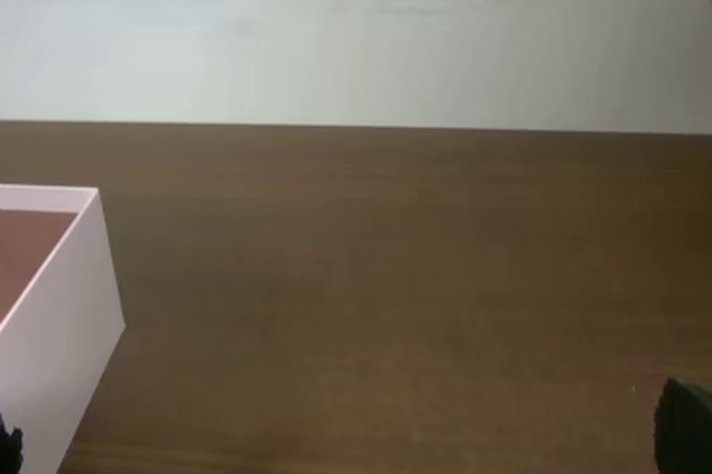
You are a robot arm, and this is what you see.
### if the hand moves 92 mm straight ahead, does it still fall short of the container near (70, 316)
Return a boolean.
True

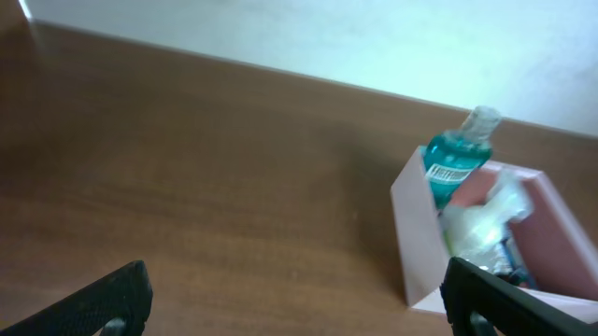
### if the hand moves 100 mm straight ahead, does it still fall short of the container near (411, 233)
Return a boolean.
True

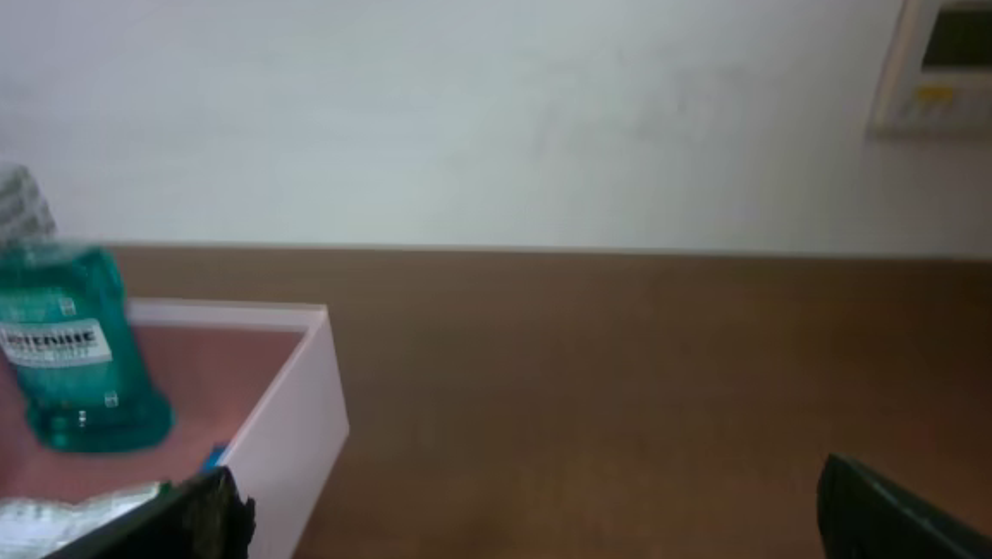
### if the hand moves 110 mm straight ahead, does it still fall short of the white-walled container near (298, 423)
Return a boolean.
True

